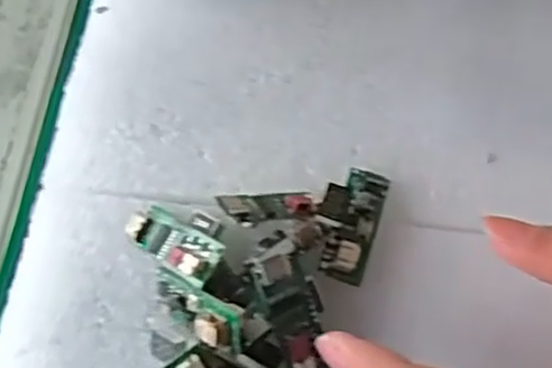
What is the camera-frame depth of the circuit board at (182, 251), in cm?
23.0
